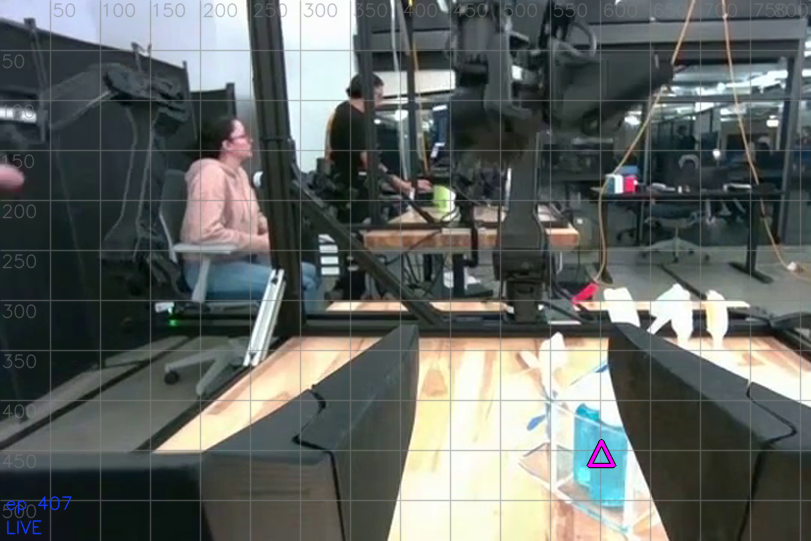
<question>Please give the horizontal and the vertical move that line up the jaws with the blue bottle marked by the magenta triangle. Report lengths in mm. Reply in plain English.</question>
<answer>Move the gripper 85 millimeters right and 209 millimeters down.</answer>
